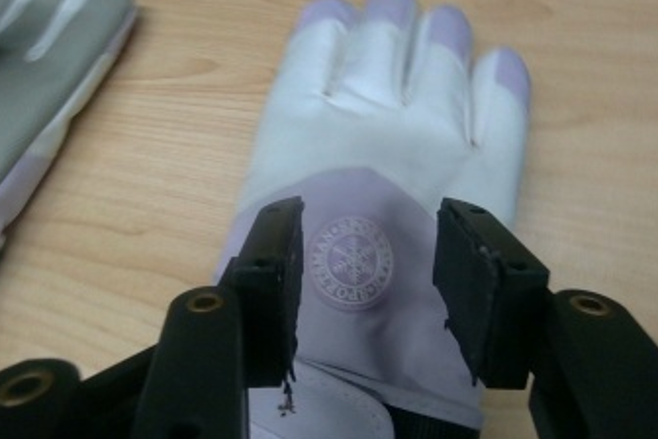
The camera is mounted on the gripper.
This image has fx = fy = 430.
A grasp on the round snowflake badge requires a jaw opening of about 25 millimeters.
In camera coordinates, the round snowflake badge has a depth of 131 millimeters.
